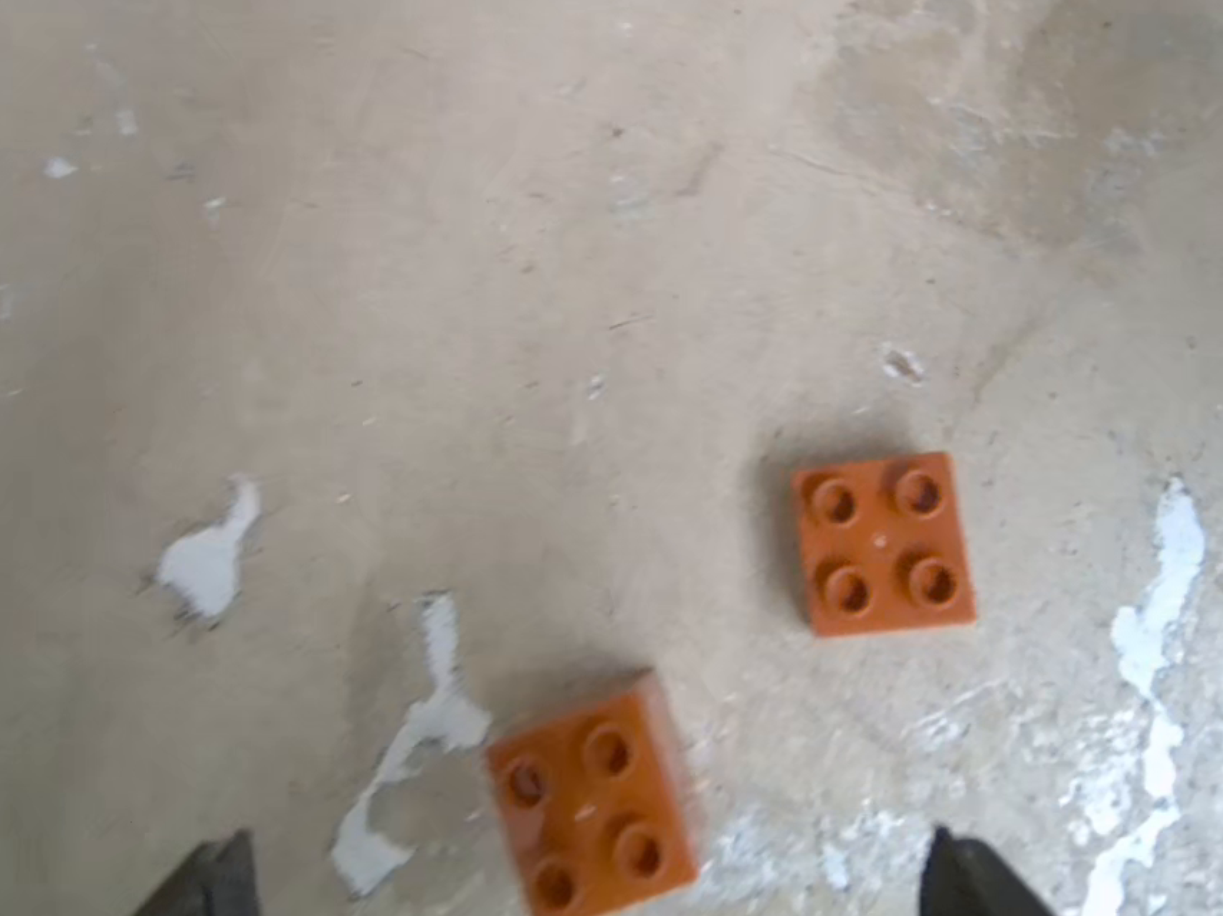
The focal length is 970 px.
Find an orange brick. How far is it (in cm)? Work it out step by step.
Pixel: (591, 803)
Endpoints: (505, 834), (680, 779)
Size in the image = sqrt((680 - 505)^2 + (834 - 779)^2) = 183 px
Physical size: about 3.3 cm
Depth = focal length * physical size / size in the image = 970 * 3.3 / 183 = 17.5 cm
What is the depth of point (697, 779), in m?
0.207
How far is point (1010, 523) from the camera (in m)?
0.208
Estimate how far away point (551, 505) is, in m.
0.223
